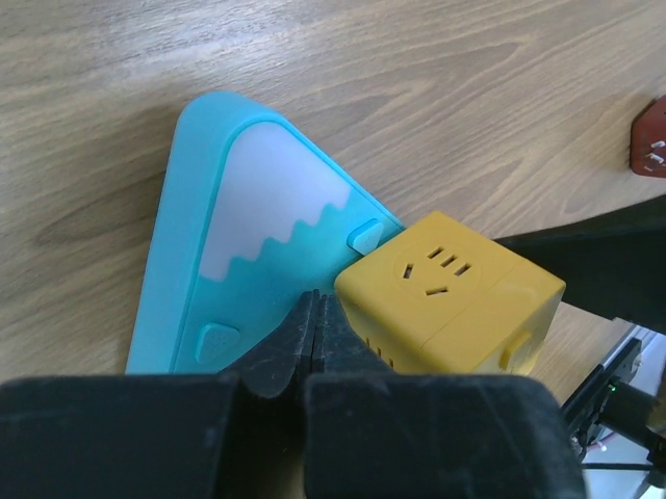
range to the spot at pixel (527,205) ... 29.6 cm
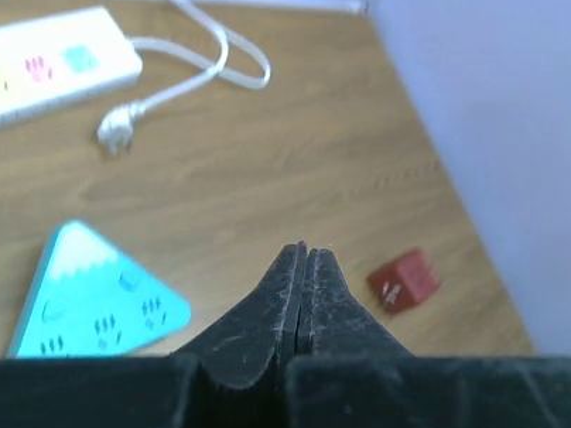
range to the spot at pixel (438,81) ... 87.6 cm
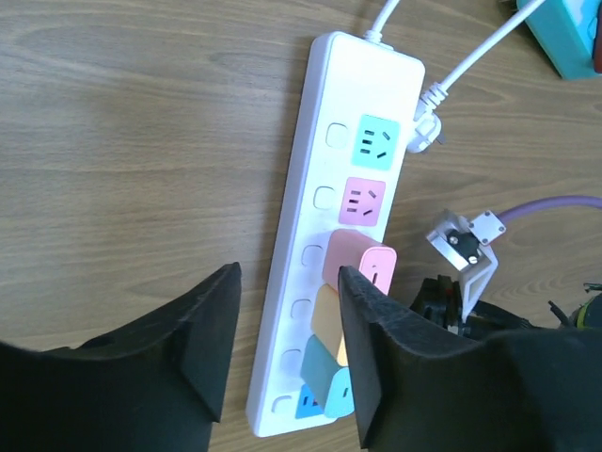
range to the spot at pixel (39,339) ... 22.8 cm
